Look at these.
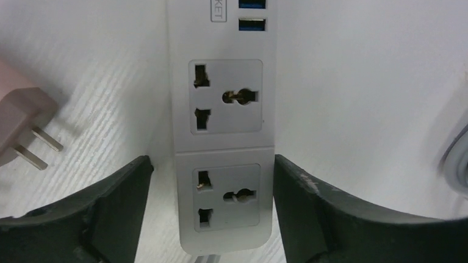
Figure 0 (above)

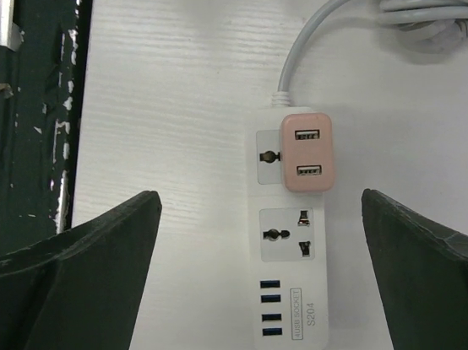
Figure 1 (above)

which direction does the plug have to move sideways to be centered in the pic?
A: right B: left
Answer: B
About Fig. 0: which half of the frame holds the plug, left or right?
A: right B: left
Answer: B
